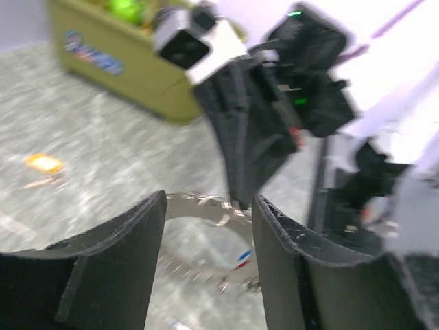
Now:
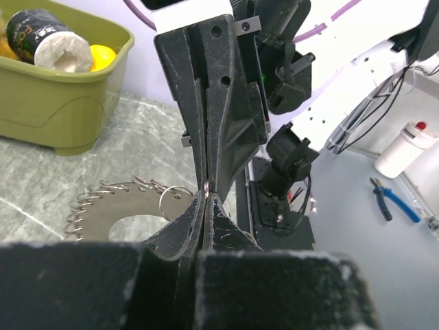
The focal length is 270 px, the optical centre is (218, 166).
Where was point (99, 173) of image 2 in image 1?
[193, 144]
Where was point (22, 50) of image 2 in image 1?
hidden
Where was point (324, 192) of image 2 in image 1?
[411, 221]
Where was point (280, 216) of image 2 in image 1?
[353, 227]
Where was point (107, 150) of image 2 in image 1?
[204, 128]
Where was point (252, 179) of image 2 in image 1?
[331, 187]
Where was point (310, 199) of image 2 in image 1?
[389, 223]
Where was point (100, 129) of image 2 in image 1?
hidden
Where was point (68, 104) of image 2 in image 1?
[185, 79]
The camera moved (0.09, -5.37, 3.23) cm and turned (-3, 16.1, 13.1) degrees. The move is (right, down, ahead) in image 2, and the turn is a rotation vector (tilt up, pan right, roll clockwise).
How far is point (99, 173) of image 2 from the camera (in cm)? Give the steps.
Same point in image 1: (193, 144)
Lens distortion: small
With the camera's turn undone = (193, 144) rotated by (3, -16.1, -13.1) degrees = (106, 144)
Parallax in y = 144 - 173 = -29 px
Pixels from centre = 144 - 166 = -22 px
Depth = (focal length * move down - pixels from centre * move ahead) / parallax = (270 * (-5.37) - (-22) * 3.23) / (-29) = (-1449.9 - (-71.06)) / (-29) = -1378.84 / (-29) = 47.5 cm
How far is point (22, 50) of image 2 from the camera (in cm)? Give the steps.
Same point in image 1: hidden, so can't triangulate
Depth by eye ≈ 45.2 cm
